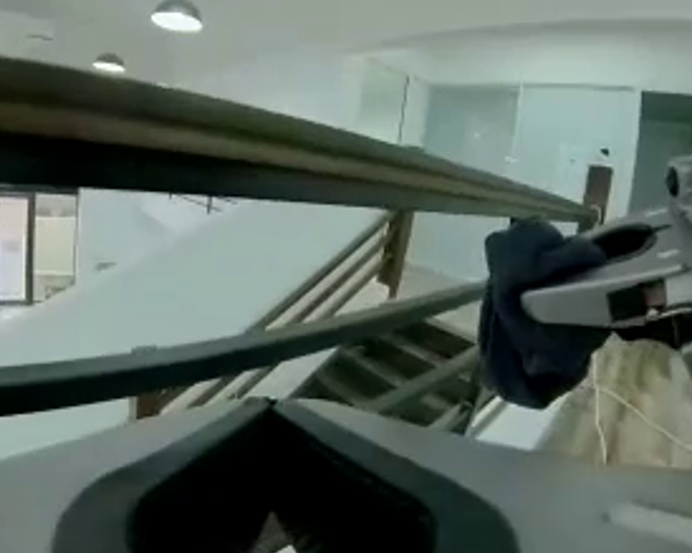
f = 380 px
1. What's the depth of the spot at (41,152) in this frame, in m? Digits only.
0.17
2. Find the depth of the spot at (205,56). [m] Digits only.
4.81
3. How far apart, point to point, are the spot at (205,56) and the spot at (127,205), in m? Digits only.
3.83
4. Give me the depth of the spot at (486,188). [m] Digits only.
0.64
